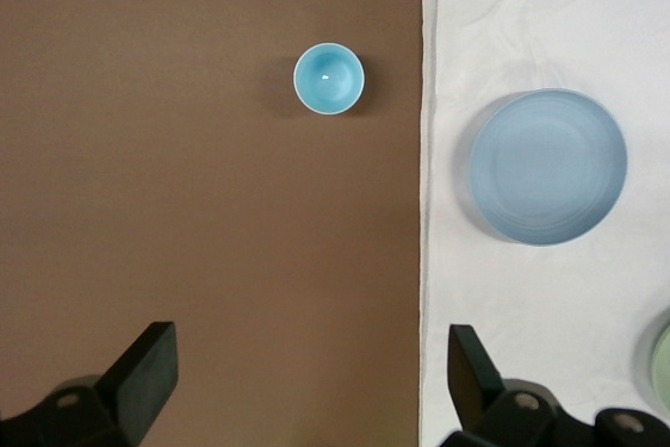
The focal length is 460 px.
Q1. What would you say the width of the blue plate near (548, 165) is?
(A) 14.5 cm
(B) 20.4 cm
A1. B

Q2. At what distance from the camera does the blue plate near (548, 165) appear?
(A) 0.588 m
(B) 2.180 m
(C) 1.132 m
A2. A

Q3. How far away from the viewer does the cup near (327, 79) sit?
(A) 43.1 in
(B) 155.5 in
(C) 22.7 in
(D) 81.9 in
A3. C

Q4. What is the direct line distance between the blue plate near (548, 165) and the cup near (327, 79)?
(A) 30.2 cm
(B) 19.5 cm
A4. A

